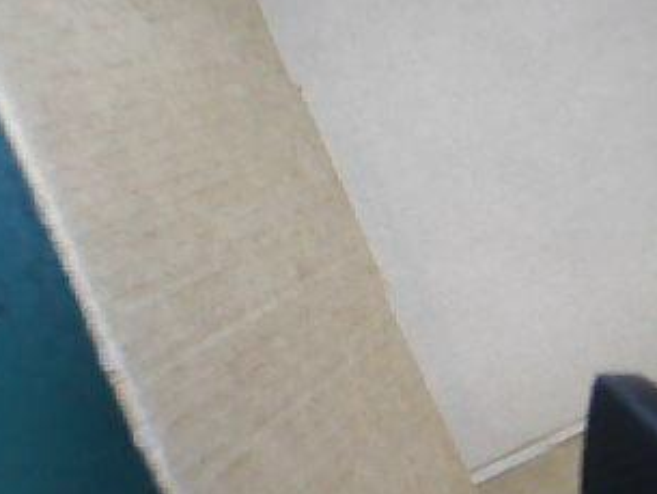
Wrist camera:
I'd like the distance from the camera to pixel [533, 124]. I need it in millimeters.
302
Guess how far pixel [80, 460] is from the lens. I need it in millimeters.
295
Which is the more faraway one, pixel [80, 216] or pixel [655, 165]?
pixel [655, 165]
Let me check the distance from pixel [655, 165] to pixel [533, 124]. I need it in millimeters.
36
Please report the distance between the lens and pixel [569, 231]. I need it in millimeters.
303
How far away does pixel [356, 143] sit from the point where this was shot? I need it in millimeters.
298
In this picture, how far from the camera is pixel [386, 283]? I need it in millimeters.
298
